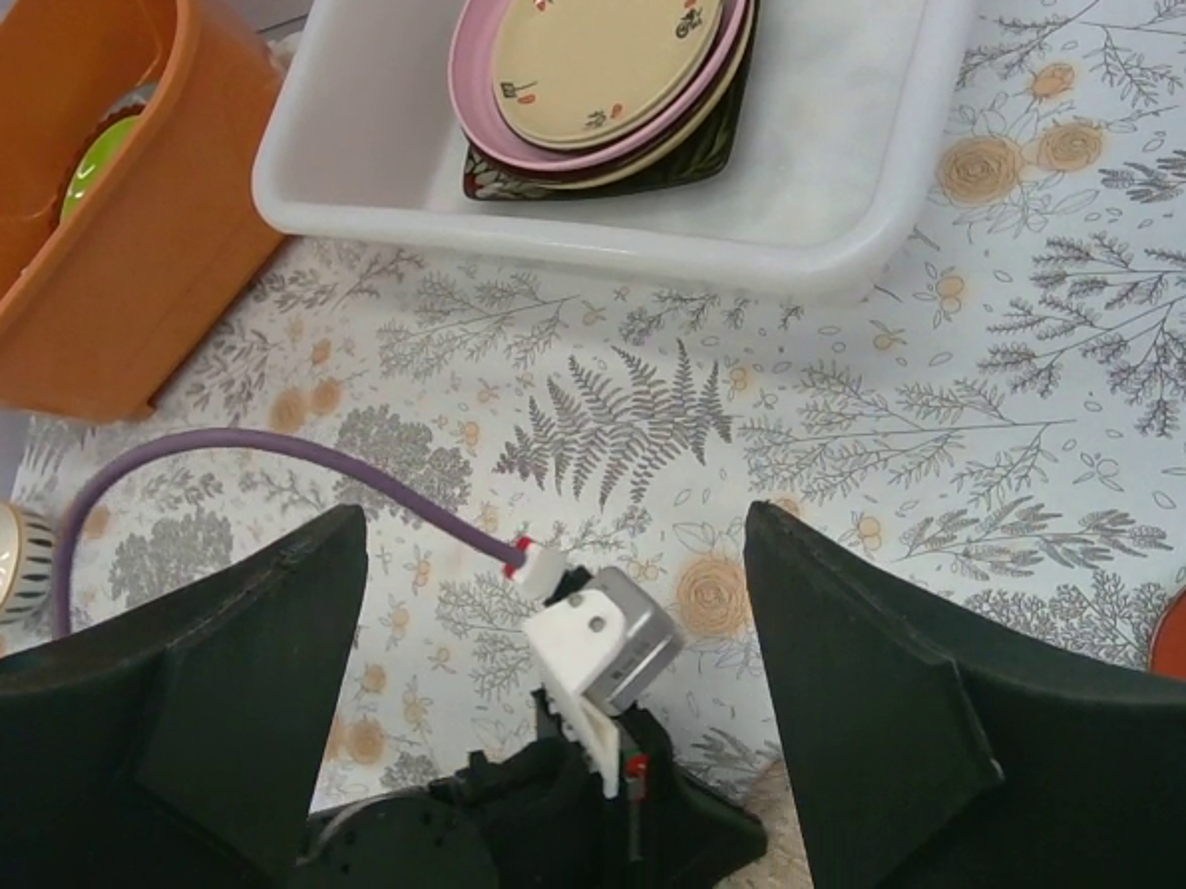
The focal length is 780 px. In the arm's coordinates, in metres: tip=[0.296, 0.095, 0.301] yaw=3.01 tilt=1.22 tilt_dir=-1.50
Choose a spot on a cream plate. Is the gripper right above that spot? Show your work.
Cream plate: pixel (611, 24)
Spot straight below the gripper: (834, 604)
Error right in the picture ≈ -0.083 m
Error up in the picture ≈ 0.335 m
Picture right, in the arm's axes = (cos(yaw), sin(yaw)) = (cos(3.01), sin(3.01)) = (-0.991, 0.131)
Picture up, in the arm's axes = (-sin(yaw), cos(yaw)) = (-0.131, -0.991)
Move = error right × picture right + error up × picture up = -0.083 × (-0.991, 0.131) + 0.335 × (-0.131, -0.991) = (0.038, -0.343) m
New position = tip + move = (0.296, 0.095) + (0.038, -0.343) = (0.334, -0.248) m
Length of the move = √(0.038² + (-0.343)²) = 0.345 m
Lined up (within 0.02 m)? 0.345 ≥ 0.02, so no
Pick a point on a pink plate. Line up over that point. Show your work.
Pink plate: pixel (474, 104)
Spot straight below the gripper: (834, 604)
Error right in the picture ≈ -0.177 m
Error up in the picture ≈ 0.311 m
Picture right, in the arm's axes = (cos(yaw), sin(yaw)) = (cos(3.01), sin(3.01)) = (-0.991, 0.131)
Picture up, in the arm's axes = (-sin(yaw), cos(yaw)) = (-0.131, -0.991)
Move = error right × picture right + error up × picture up = -0.177 × (-0.991, 0.131) + 0.311 × (-0.131, -0.991) = (0.135, -0.331) m
New position = tip + move = (0.296, 0.095) + (0.135, -0.331) = (0.431, -0.236) m
Length of the move = √(0.135² + (-0.331)²) = 0.357 m
Lined up to begin with (within 0.02 m)? 0.357 ≥ 0.02, so no
